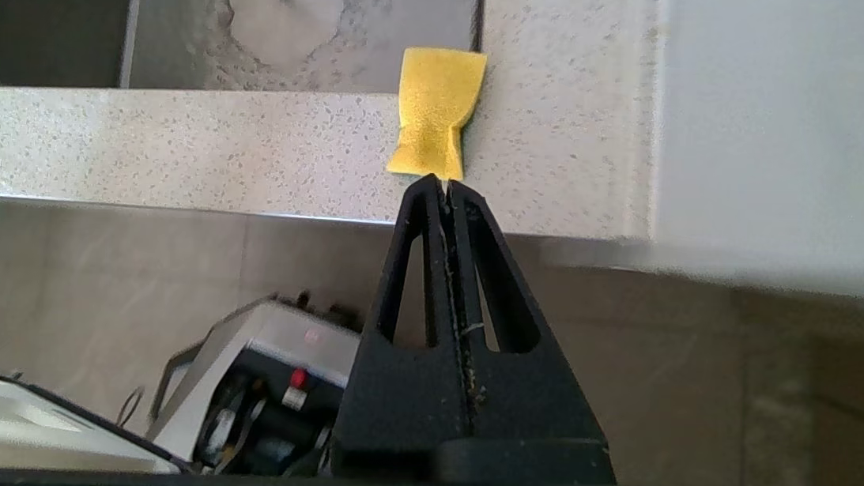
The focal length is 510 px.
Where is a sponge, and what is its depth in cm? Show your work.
Position in the image: (436, 112)
Endpoints: (398, 107), (471, 118)
Apparent size = sqrt((471 - 398)**2 + (118 - 107)**2) = 74 px
Real size ~ 5.7 cm
Distance from the camera = focal length * real size / apparent size = 510 * 5.7 / 74 = 39.3 cm
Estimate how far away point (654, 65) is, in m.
0.35
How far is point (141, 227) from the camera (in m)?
1.52
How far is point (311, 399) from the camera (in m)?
1.14
